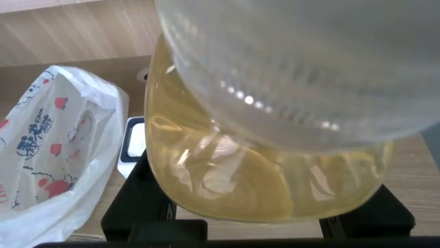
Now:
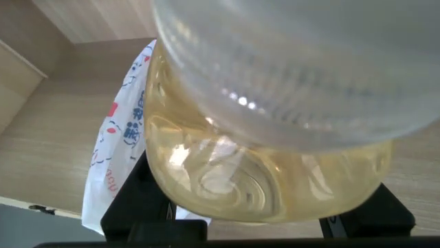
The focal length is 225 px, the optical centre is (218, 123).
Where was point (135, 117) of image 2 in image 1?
[30, 132]
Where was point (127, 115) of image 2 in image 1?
[19, 130]
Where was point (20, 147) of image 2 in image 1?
out of view
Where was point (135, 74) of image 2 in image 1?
[32, 94]
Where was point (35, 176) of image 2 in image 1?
out of view
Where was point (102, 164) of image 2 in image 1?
out of view
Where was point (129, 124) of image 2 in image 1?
[24, 137]
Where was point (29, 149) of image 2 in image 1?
out of view
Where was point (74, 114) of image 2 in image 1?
out of view
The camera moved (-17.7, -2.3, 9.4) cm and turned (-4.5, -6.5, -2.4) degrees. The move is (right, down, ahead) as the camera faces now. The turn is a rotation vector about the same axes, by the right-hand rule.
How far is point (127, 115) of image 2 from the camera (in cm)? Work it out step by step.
Match in image 1: (19, 130)
Lens distortion: small
Corrected for the turn = (19, 130) rotated by (4.5, 6.5, 2.4) degrees = (60, 105)
Disparity in x = 60 − 127 = -67 px
Pixels from centre = 60 − 218 = -158 px
Depth = (focal length × move right − pixels from centre × move ahead) ÷ disparity = (225 × (-17.7) − (-158) × 9.4) ÷ (-67) = (-3982.5 − (-1485.2)) ÷ (-67) = -2497.3 ÷ (-67) = 37.3 cm
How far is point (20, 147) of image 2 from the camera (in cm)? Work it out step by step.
Match in image 1: out of view, so can't triangulate
Depth ≈ 51.3 cm
